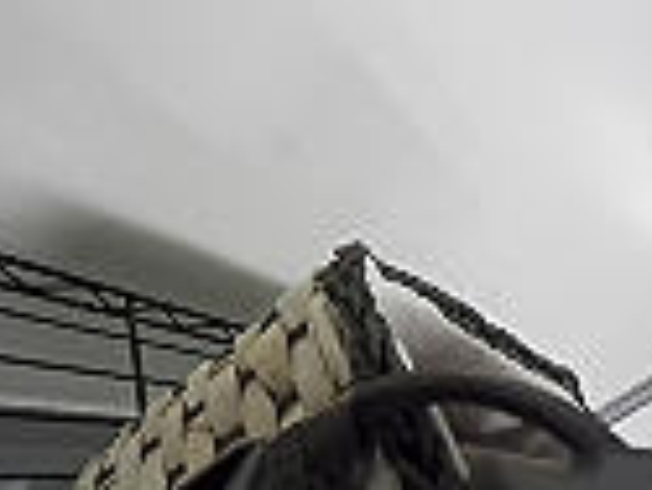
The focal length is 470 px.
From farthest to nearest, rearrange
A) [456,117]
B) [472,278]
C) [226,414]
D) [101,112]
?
[472,278] > [456,117] > [101,112] > [226,414]

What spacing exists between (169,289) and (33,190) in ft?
0.449

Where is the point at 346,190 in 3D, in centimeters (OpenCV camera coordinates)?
(1.8, -4.8, 41.1)

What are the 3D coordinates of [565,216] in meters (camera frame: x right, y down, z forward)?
(0.299, -0.036, 0.580)

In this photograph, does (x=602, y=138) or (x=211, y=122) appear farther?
(x=602, y=138)

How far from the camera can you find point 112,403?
47.4 centimetres

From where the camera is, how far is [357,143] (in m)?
0.381

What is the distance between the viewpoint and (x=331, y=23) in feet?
1.008

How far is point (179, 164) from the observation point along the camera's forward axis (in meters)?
0.332

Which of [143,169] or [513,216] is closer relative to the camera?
[143,169]

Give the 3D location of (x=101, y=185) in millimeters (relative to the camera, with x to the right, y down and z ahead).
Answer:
(-153, -41, 319)

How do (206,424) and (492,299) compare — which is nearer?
(206,424)

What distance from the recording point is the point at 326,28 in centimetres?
30.8

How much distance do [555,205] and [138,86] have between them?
1.554 feet

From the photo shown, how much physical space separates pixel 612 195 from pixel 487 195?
0.218 meters

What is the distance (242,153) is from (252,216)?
61mm

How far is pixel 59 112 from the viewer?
0.279 m

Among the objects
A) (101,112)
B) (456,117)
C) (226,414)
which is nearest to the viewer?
(226,414)

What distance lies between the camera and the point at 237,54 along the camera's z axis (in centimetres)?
29.8

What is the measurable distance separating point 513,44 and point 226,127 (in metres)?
0.238

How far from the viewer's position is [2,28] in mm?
243

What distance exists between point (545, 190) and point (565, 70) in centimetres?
15.0

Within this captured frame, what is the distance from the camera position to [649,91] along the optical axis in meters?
0.482
